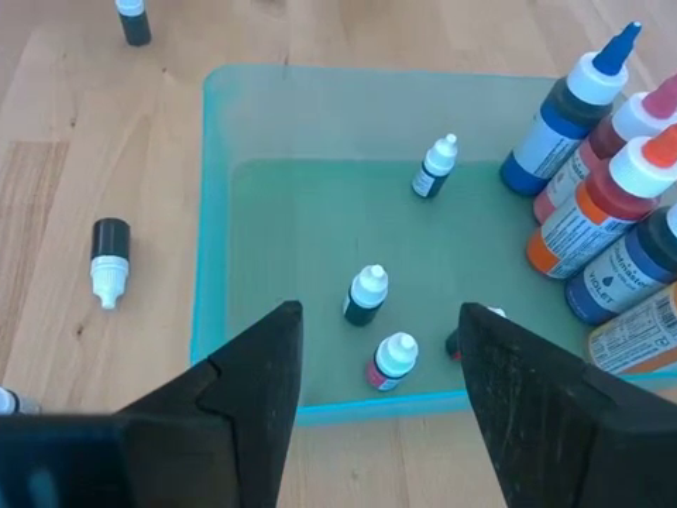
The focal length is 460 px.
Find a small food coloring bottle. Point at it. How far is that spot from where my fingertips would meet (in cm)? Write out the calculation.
Where the fingertips would meet: at (385, 331), depth ≈ 10.9 cm
Small food coloring bottle: at (394, 359), depth ≈ 20.5 cm
Ahead = object depth - fingertip depth = 20.5 - 10.9 = 9.6 cm
Right of the fingertips ≈ 1.3 cm
Down from the fingertips ≈ 2.9 cm
Distance = √(ahead² + right² + down²) = √(9.6² + 1.3² + 2.9²) = 10.1 cm
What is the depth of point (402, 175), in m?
0.312
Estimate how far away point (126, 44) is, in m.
0.340
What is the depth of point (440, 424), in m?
0.231
